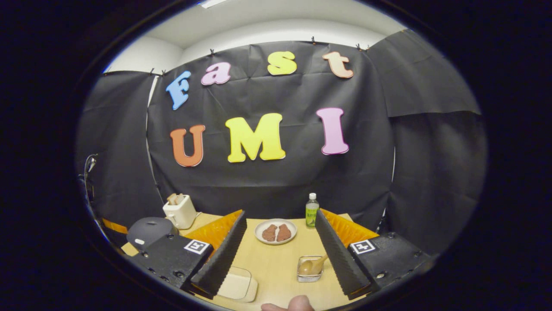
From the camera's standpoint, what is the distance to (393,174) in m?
0.697

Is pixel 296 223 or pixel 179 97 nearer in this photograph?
pixel 296 223

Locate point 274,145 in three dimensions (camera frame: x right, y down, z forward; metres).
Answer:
(-0.015, -0.089, 0.817)

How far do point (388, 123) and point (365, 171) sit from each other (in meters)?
0.420

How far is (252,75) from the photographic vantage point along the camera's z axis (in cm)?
75.9

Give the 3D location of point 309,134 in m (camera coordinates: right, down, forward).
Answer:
(0.187, -0.159, 0.781)

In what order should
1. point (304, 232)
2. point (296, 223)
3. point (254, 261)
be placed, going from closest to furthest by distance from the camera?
point (254, 261) → point (304, 232) → point (296, 223)

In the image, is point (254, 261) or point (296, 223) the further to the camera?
point (296, 223)

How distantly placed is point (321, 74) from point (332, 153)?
613mm

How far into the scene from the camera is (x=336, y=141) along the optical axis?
761 millimetres

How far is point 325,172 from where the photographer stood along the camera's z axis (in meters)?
0.783

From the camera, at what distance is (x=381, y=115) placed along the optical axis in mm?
690

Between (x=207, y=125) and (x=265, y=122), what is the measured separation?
15.47 inches

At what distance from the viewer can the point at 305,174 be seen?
796 millimetres

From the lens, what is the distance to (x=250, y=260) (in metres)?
0.392

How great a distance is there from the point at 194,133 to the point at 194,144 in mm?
88

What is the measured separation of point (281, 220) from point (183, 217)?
0.539 meters

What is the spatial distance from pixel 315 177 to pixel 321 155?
6.03 inches

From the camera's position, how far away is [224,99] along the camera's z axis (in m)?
0.788

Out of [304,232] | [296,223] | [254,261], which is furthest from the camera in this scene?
[296,223]

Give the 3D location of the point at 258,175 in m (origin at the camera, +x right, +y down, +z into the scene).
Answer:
(-0.118, 0.115, 0.823)

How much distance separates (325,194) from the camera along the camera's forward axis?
79.6cm

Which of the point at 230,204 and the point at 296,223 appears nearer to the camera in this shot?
the point at 296,223
